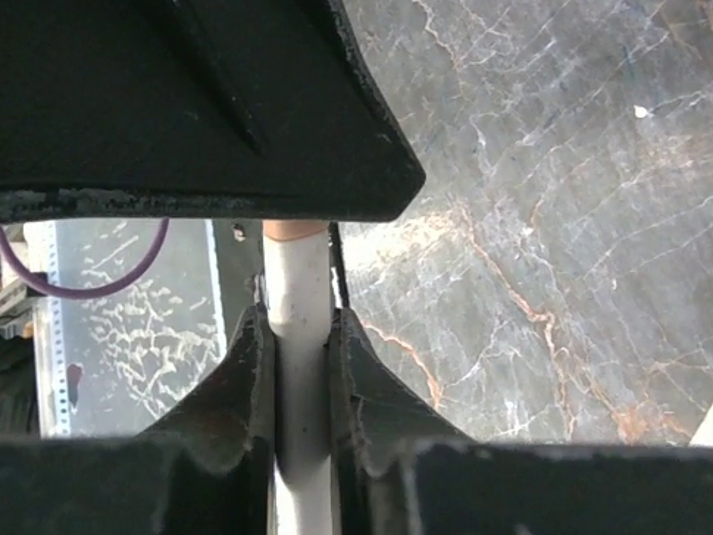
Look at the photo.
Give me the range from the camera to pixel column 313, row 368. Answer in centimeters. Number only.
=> 11.0
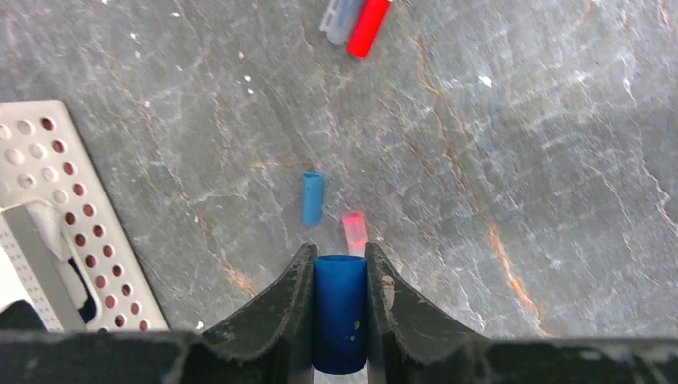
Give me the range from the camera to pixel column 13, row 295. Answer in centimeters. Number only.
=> 24.0
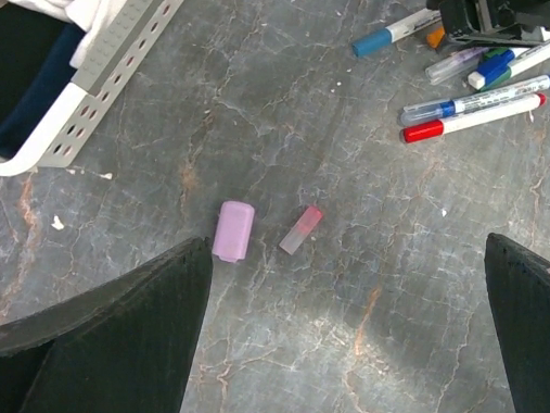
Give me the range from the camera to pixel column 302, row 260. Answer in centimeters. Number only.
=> 36.4
